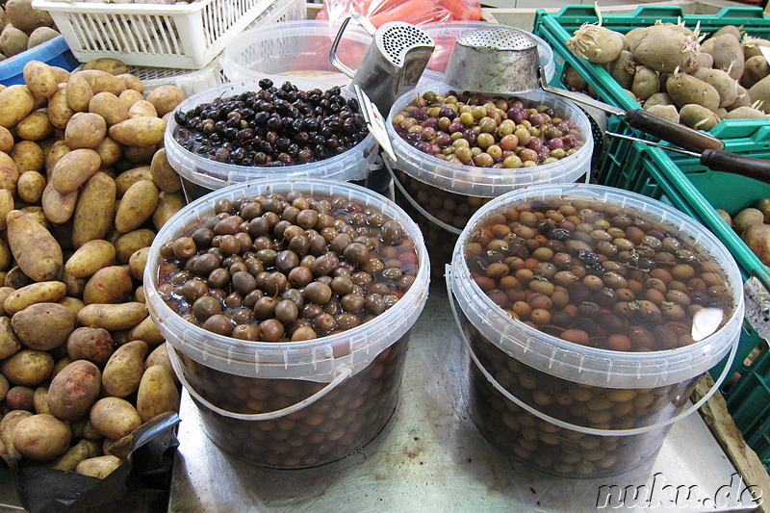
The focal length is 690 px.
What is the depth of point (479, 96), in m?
0.889
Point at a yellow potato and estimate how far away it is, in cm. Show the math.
Pixel: (93, 210)
Endpoints: (81, 245), (106, 174)
Size in pixels = sqrt((106 - 81)^2 + (245 - 174)^2) = 75 px
Real size: about 9.5 cm
Distance from the camera = focal length * real size / size in pixels = 690 * 9.5 / 75 = 87.4 cm
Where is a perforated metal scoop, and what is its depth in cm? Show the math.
Pixel: (387, 60)
Endpoints: (348, 76), (432, 39)
Size in pixels = sqrt((432 - 348)^2 + (76 - 39)^2) = 92 px
Real size: about 11.6 cm
Distance from the camera = focal length * real size / size in pixels = 690 * 11.6 / 92 = 87.0 cm
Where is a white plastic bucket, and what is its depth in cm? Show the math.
Pixel: (579, 378)
Endpoints: (490, 439), (721, 243)
Size in pixels = sqrt((721 - 490)^2 + (439 - 243)^2) = 303 px
Real size: about 26.4 cm
Distance from the camera = focal length * real size / size in pixels = 690 * 26.4 / 303 = 60.1 cm
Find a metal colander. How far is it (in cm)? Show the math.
Pixel: (494, 62)
Endpoints: (447, 64), (539, 60)
Size in pixels = sqrt((539 - 447)^2 + (64 - 60)^2) = 92 px
Real size: about 11.7 cm
Distance from the camera = focal length * real size / size in pixels = 690 * 11.7 / 92 = 87.7 cm
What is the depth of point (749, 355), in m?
0.684
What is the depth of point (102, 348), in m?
0.773
